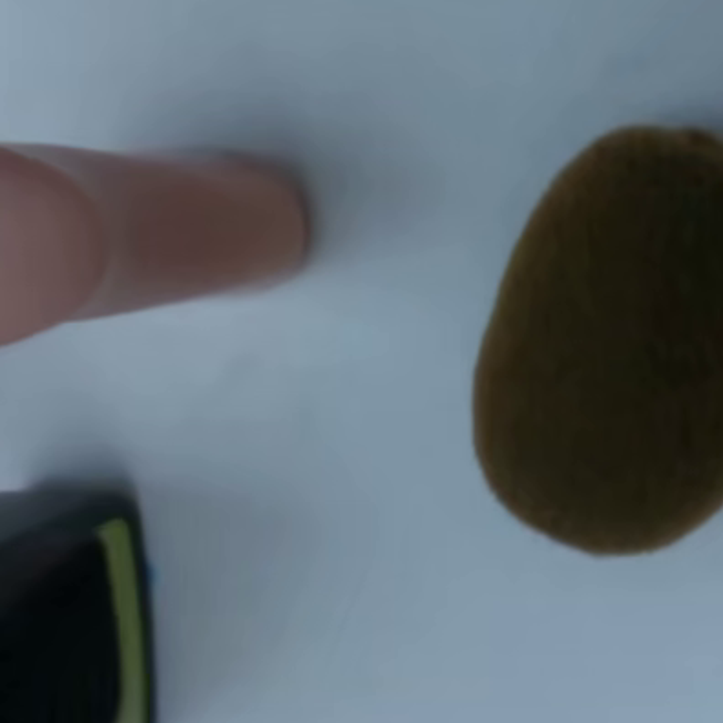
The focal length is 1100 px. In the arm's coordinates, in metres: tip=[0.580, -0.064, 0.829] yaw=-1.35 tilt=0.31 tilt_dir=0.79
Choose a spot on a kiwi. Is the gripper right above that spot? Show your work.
Kiwi: at (647, 340)
Where the gripper would land: (597, 432)
Error right in the picture ≈ 0.008 m
Error up in the picture ≈ 0.016 m
Picture right, in the arm's axes = (cos(yaw), sin(yaw)) = (cos(-1.35), sin(-1.35)) = (0.219, -0.976)
Picture up, in the arm's axes = (-sin(yaw), cos(yaw)) = (0.976, 0.219)
Move = error right × picture right + error up × picture up = 0.008 × (0.219, -0.976) + 0.016 × (0.976, 0.219) = (0.017, -0.004) m
Goal = tip + move = (0.580, -0.064) + (0.017, -0.004) = (0.597, -0.068) m
Distance to move = √(0.017² + (-0.004)²) = 0.017 m
Lined up (within 0.02 m)? 0.017 < 0.02, so yes
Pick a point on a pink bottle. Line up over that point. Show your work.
Pink bottle: at (81, 240)
Where the gripper would land: (597, 432)
Error right in the picture ≈ -0.067 m
Error up in the picture ≈ 0.036 m
Picture right, in the arm's axes = (cos(yaw), sin(yaw)) = (cos(-1.35), sin(-1.35)) = (0.219, -0.976)
Picture up, in the arm's axes = (-sin(yaw), cos(yaw)) = (0.976, 0.219)
Move = error right × picture right + error up × picture up = -0.067 × (0.219, -0.976) + 0.036 × (0.976, 0.219) = (0.020, 0.073) m
Goal = tip + move = (0.580, -0.064) + (0.020, 0.073) = (0.600, 0.009) m
Distance to move = √(0.020² + 0.073²) = 0.076 m
Lined up before the move (within 0.02 m)? 0.076 ≥ 0.02, so no
